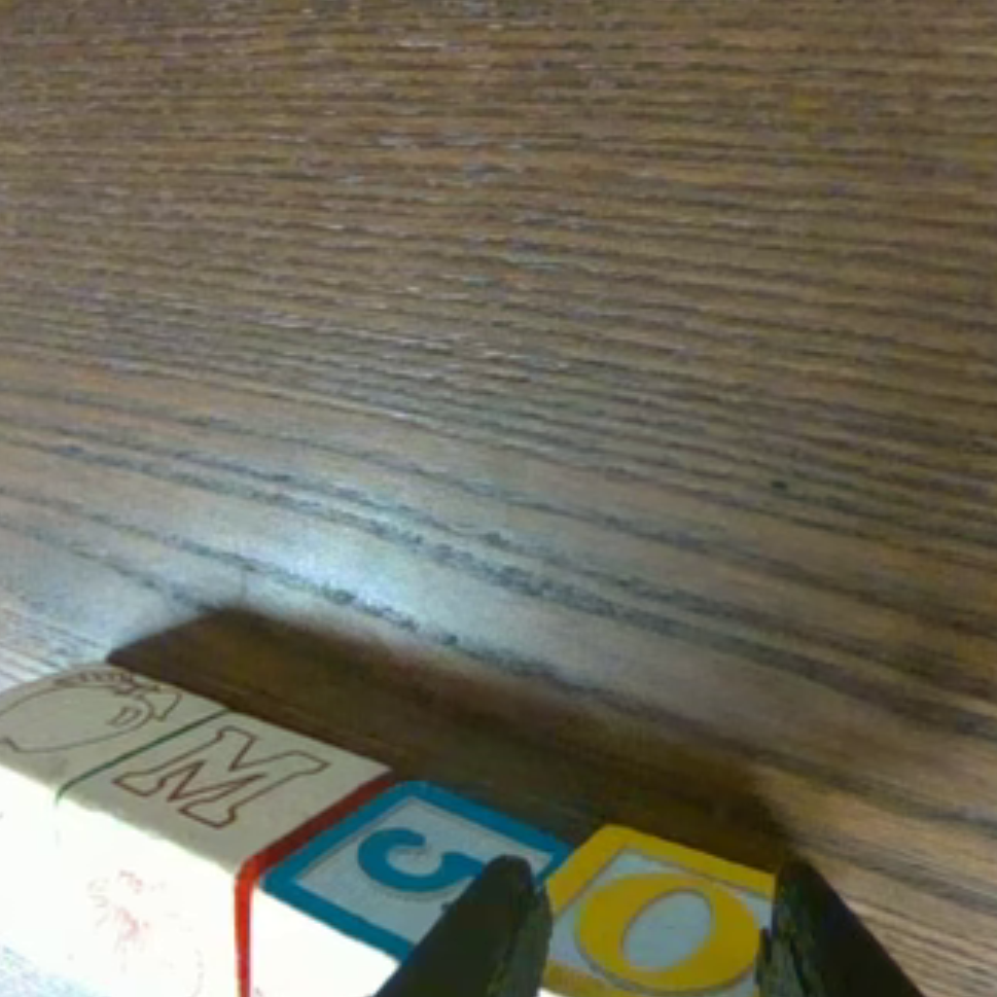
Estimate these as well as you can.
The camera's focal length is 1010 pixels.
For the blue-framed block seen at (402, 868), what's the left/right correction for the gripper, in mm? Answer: 29 millimetres left.
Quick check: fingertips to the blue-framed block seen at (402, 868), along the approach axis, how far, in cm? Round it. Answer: It's 2 centimetres.
